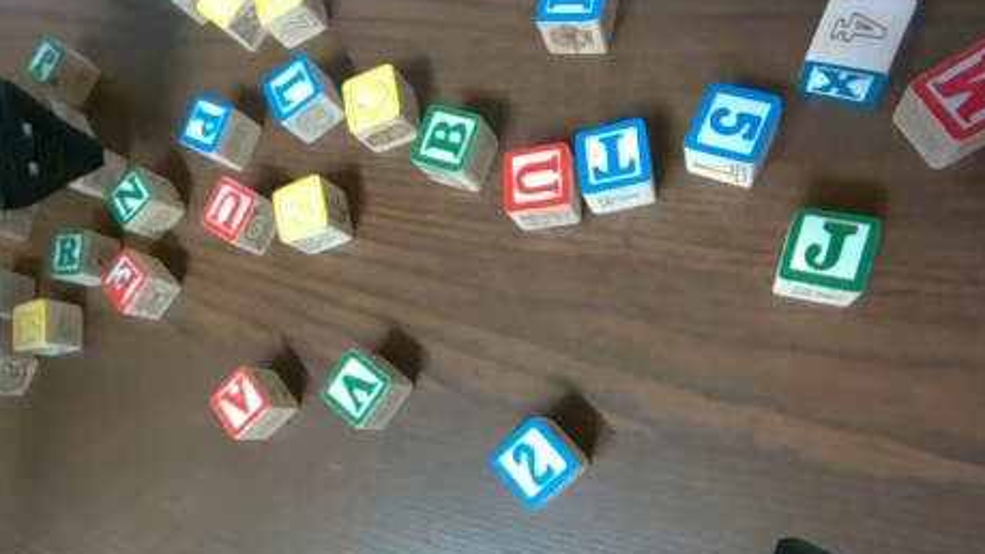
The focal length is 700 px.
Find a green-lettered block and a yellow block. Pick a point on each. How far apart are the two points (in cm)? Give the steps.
Green-lettered block: pixel (831, 237), depth ≈ 26.8 cm
Yellow block: pixel (370, 89), depth ≈ 36.1 cm
Difference in the image plane ≈ 20.6 cm
Depth difference = 36.1 - 26.8 = 9.3 cm
Straight-line distance = sqrt(difference in the image plane^2 + depth difference^2) = sqrt(20.6^2 + 9.3^2) = 22.6 cm
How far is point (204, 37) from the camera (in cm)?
45.3
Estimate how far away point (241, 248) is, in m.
0.423
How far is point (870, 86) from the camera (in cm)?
27.9
